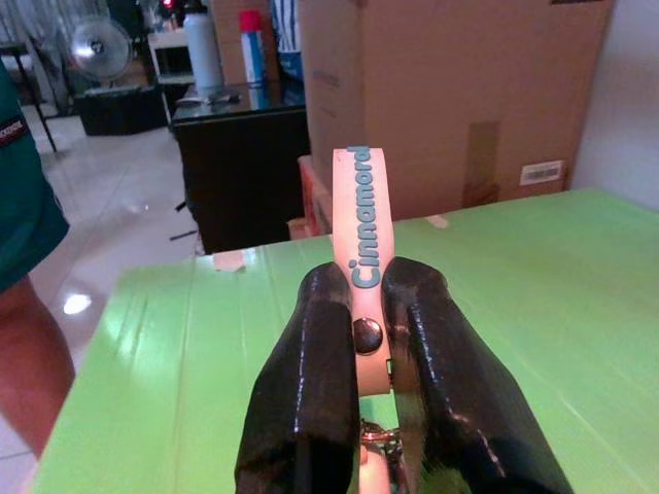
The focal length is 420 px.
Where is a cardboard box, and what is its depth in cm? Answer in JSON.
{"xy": [470, 90], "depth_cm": 51.1}
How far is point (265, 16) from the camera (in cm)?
112.3
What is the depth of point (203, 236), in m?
0.971
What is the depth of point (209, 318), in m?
0.383
